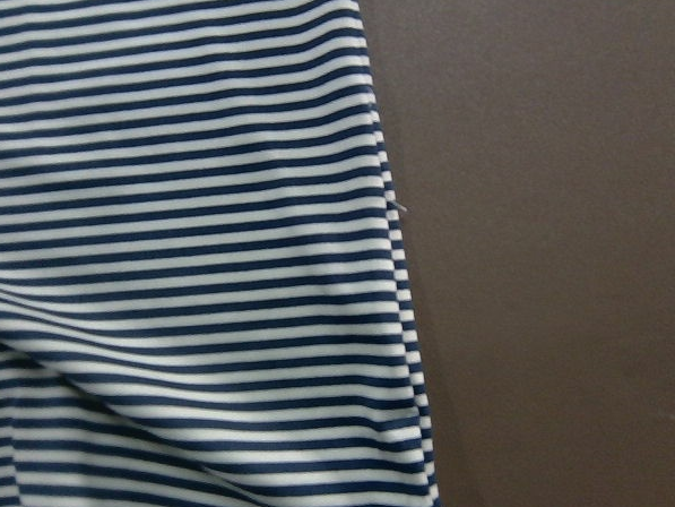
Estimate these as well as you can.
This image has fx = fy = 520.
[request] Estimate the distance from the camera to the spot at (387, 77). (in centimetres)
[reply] Around 17.1 centimetres
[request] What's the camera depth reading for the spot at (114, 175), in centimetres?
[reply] Around 17.2 centimetres
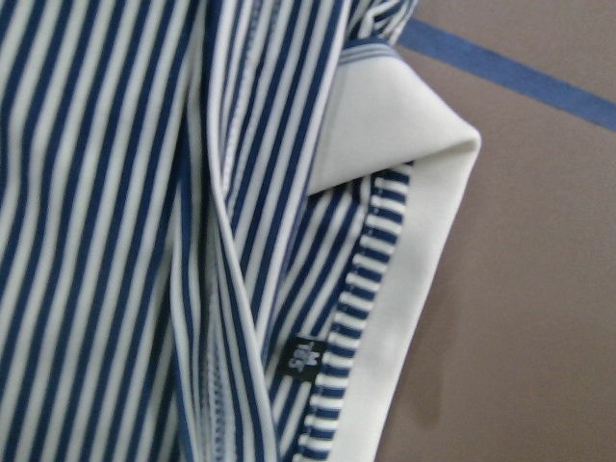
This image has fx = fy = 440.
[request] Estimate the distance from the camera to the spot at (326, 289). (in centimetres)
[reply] Around 14.2 centimetres
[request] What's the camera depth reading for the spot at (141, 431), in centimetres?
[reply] Around 13.2 centimetres
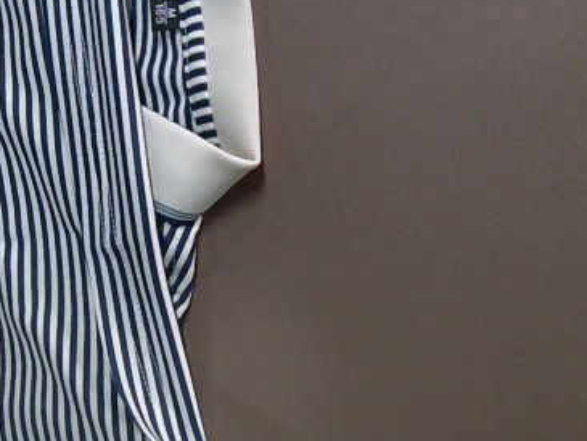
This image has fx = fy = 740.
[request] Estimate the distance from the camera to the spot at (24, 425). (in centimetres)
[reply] Around 33.9 centimetres
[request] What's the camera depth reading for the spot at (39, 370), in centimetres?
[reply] Around 34.1 centimetres
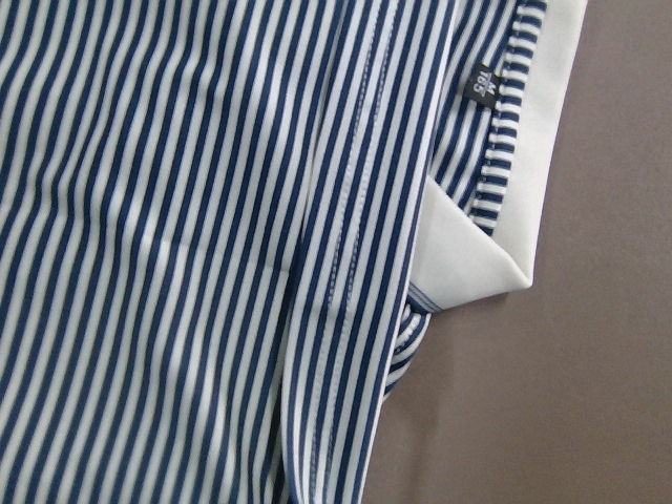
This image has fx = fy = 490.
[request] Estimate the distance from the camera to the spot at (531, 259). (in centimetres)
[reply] Around 19.1 centimetres
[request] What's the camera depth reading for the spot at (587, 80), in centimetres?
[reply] Around 21.0 centimetres
